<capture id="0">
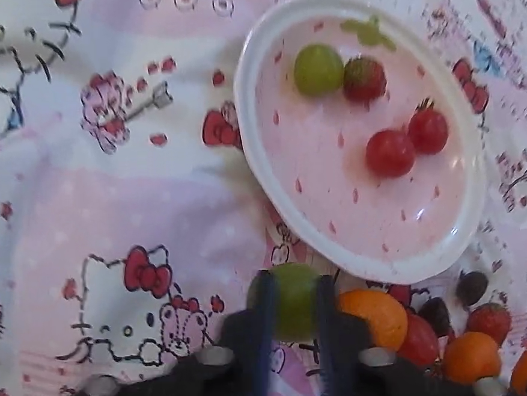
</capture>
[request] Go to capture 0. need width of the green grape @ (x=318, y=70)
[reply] 3.1 centimetres
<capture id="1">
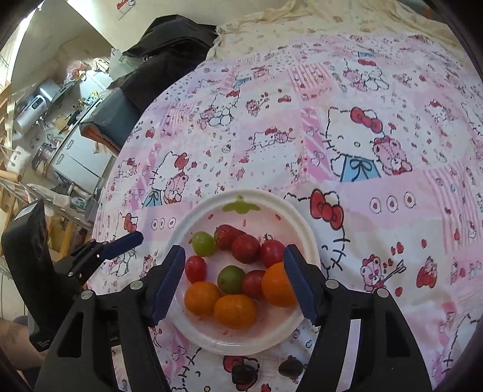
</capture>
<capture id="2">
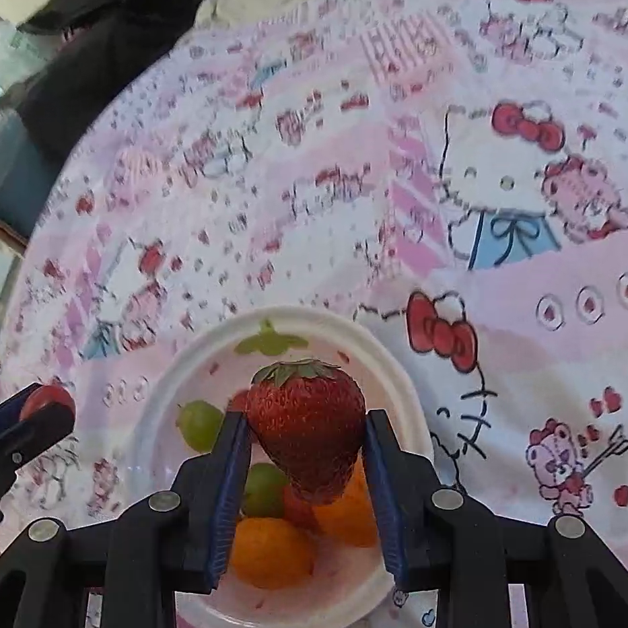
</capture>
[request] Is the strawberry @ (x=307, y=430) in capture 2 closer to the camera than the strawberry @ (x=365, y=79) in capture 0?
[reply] yes
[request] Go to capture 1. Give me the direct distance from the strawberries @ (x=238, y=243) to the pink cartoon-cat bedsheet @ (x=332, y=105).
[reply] 24.9 centimetres
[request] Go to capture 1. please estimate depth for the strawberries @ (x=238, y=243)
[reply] 19.3 centimetres
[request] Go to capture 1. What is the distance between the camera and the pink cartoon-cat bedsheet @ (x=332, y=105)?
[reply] 23.6 centimetres
